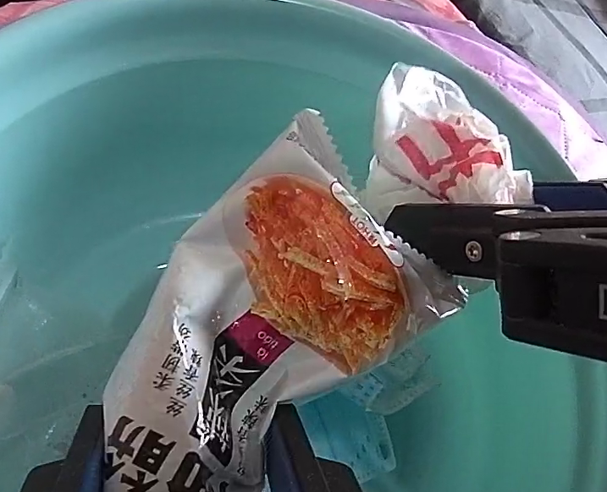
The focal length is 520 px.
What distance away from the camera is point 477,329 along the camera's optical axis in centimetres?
21.2

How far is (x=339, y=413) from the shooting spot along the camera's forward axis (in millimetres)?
196

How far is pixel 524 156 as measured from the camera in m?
0.188

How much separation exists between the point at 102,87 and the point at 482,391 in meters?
0.193

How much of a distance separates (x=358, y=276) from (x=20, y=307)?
13.0 centimetres

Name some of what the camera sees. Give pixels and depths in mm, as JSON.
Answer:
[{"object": "bag", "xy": [441, 141], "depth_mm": 129}, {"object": "light-blue pleated face mask", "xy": [373, 422], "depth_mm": 202}, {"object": "silver foil snack packet", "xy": [255, 346], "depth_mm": 113}]

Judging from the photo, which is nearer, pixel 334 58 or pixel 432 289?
pixel 432 289

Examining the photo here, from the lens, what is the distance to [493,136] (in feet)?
0.439

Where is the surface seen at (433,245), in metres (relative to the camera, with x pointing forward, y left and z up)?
(0.125, -0.032, 0.000)

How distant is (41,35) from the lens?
0.147 m

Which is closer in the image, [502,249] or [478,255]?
[502,249]

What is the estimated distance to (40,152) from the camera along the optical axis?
0.541ft

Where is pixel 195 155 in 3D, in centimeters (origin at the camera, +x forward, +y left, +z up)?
(20.9, 4.3, 3.7)

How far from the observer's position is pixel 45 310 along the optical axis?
0.180 metres

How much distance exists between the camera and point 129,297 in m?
0.199

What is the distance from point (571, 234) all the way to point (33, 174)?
166 millimetres

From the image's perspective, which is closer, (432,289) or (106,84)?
(432,289)

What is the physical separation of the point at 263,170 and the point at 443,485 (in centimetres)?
15.5
